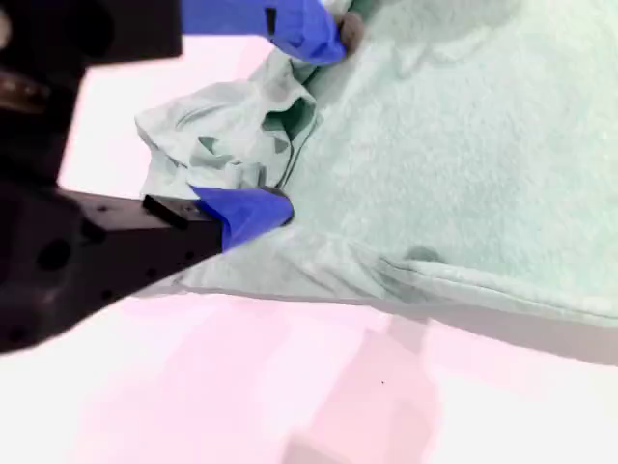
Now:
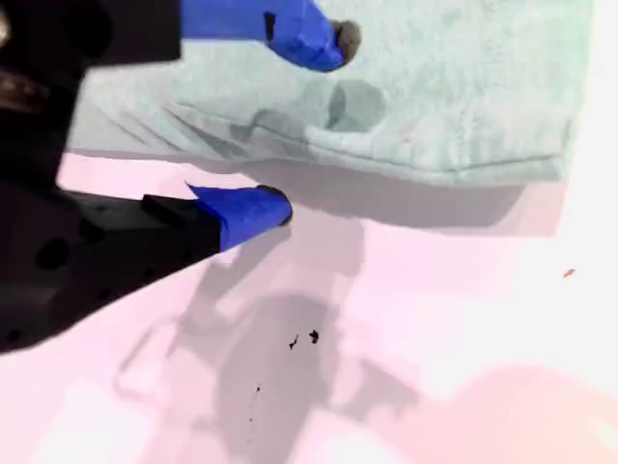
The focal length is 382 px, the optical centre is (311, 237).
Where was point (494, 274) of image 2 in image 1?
out of view
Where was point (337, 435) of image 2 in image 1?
out of view
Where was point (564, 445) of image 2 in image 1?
out of view
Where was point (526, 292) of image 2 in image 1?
out of view
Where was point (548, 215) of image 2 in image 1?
out of view
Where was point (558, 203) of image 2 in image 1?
out of view
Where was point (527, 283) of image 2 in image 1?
out of view
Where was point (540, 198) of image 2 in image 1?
out of view
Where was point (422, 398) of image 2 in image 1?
out of view
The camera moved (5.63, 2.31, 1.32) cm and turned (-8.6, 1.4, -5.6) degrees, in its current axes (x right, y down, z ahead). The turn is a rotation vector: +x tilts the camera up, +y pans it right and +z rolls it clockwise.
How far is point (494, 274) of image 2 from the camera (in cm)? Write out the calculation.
Match in image 1: out of view, so can't triangulate
Estimated depth ≈ 8.4 cm
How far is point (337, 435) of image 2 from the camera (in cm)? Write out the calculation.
Match in image 1: out of view, so can't triangulate
Estimated depth ≈ 9.7 cm
